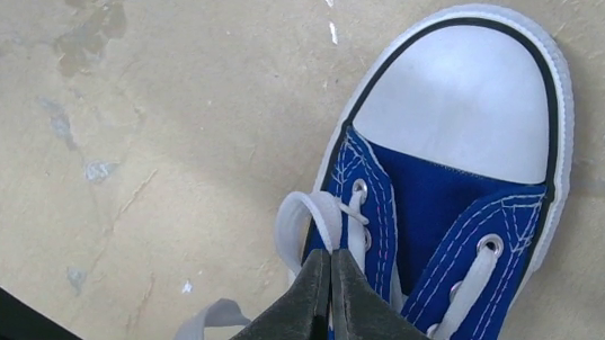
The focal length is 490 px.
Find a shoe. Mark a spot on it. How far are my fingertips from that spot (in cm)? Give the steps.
Where the fingertips would meet: at (330, 258), depth ≈ 15.0 cm
Shoe: at (437, 197), depth ≈ 16.2 cm
Forward = object depth − fingertip depth = 16.2 − 15.0 = 1.2 cm
Right of the fingertips ≈ 3.5 cm
Down from the fingertips ≈ -1.9 cm
Total distance = √(forward² + right² + down²) = √(1.2² + 3.5² + (-1.9)²) = 4.2 cm
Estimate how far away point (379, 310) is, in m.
0.10
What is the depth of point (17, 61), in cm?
29.4
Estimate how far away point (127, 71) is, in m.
0.26
